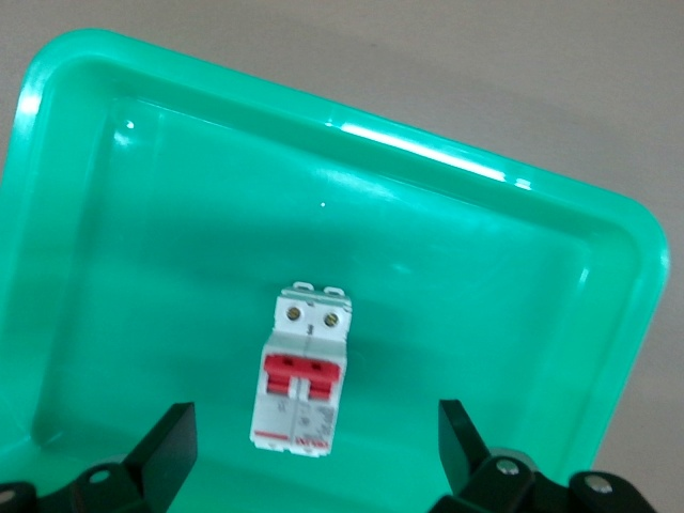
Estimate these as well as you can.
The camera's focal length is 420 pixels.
where is the breaker relative to the camera? answer as x, y, z in mm, using x forward, y right, z up.
170, -17, -45
